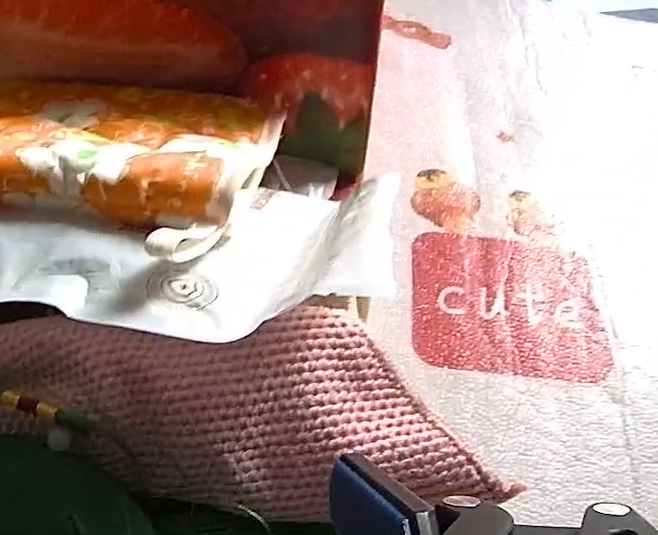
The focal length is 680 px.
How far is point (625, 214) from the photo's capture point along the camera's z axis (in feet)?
1.199

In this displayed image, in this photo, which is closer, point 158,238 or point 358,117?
point 158,238

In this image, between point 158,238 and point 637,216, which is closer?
point 158,238

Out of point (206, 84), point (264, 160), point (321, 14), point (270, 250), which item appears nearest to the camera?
point (270, 250)

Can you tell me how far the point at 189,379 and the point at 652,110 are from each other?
1.277 ft

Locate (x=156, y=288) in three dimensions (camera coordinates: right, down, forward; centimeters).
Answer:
(-4.6, 0.6, 18.1)

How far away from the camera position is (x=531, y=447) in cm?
26.5

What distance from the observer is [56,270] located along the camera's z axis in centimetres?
18.3

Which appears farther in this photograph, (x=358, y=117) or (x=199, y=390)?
(x=358, y=117)

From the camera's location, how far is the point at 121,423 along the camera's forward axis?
8.54 inches

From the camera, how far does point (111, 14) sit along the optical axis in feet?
0.976

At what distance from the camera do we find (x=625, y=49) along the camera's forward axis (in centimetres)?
50.2

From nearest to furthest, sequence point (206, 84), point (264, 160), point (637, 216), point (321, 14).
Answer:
point (264, 160) → point (321, 14) → point (206, 84) → point (637, 216)

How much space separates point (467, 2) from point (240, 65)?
0.286m

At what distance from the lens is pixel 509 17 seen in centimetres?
51.0

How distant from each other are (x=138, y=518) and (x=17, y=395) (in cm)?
5.9

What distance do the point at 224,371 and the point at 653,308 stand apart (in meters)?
0.225

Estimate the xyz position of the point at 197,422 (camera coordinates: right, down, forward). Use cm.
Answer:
(-4.2, 5.0, 21.6)

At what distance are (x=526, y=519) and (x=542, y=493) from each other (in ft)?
0.044

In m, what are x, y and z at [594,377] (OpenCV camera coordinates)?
(0.121, 0.046, 0.290)

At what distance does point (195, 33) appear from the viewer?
0.304 meters

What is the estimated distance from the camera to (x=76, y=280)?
0.181 meters

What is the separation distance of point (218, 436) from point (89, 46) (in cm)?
20.5
